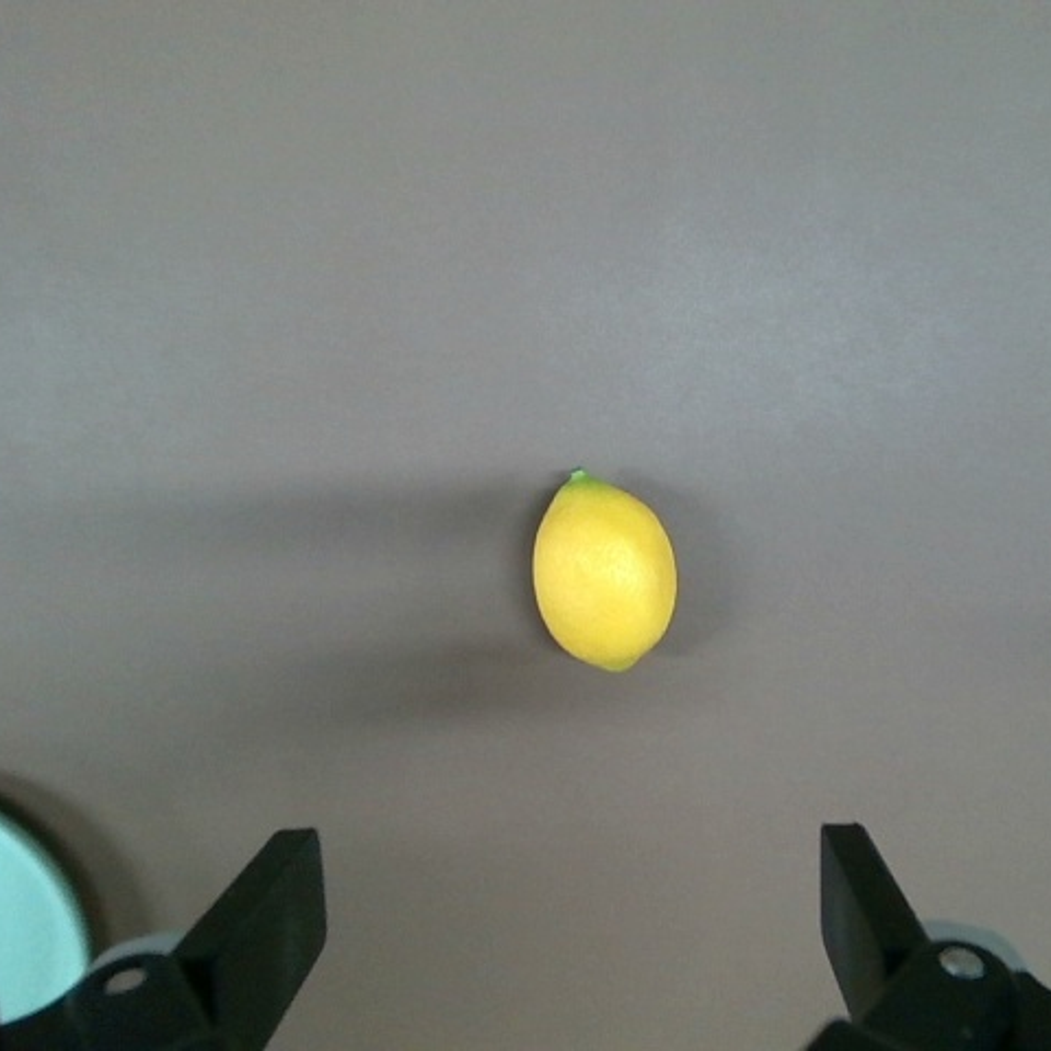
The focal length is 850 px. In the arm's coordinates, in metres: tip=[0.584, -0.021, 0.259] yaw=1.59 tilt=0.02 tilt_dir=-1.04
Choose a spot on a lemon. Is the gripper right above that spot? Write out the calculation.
Lemon: at (603, 559)
Spot straight below the gripper: (606, 610)
Error right in the image: about -0.002 m
Error up in the image: about 0.022 m
Image right, in the arm's axes = (cos(yaw), sin(yaw)) = (cos(1.59), sin(1.59)) = (-0.019, 1.000)
Image up, in the arm's axes = (-sin(yaw), cos(yaw)) = (-1.000, -0.019)
Move = error right * image right + error up * image up = -0.002 * (-0.019, 1.000) + 0.022 * (-1.000, -0.019) = (-0.022, -0.002) m
Target = tip + move = (0.584, -0.021) + (-0.022, -0.002) = (0.562, -0.023) m
Distance to move = sqrt((-0.022)^2 + (-0.002)^2) = 0.022 m
Lined up (within 0.02 m)? 0.022 >= 0.02, so no
